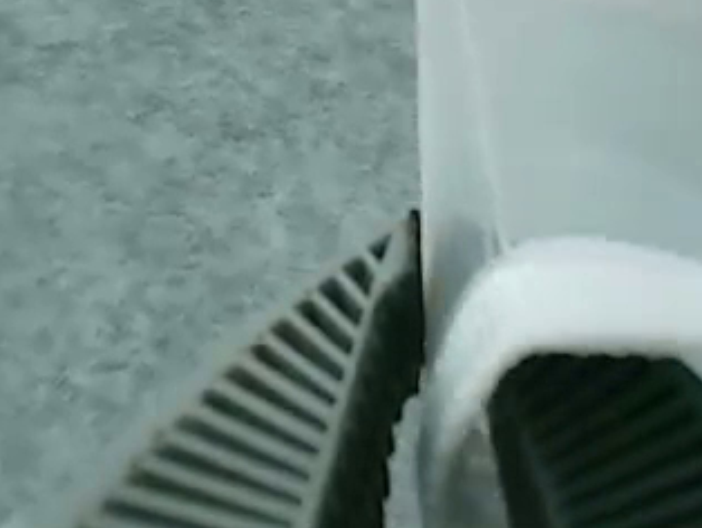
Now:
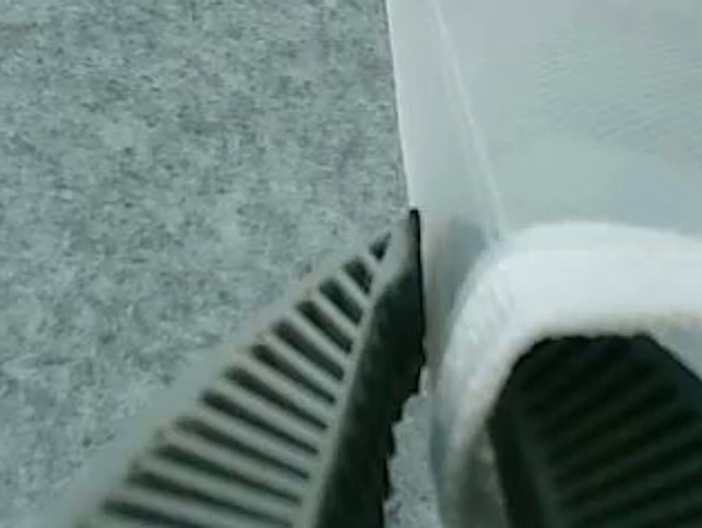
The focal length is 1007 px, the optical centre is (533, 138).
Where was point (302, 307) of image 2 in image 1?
on the gripper
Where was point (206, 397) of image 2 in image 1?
on the gripper
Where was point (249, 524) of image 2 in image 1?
on the gripper
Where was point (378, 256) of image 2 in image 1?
on the gripper
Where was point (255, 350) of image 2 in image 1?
on the gripper
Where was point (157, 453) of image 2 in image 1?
on the gripper
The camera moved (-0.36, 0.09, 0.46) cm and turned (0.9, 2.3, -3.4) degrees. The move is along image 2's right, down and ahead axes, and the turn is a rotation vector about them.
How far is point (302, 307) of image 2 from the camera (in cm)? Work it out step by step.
Match in image 1: it moves with the camera, so can't triangulate
Depth by eye ≈ 10.9 cm
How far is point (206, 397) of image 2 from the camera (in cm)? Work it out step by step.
Match in image 1: it moves with the camera, so can't triangulate
Depth by eye ≈ 9.5 cm
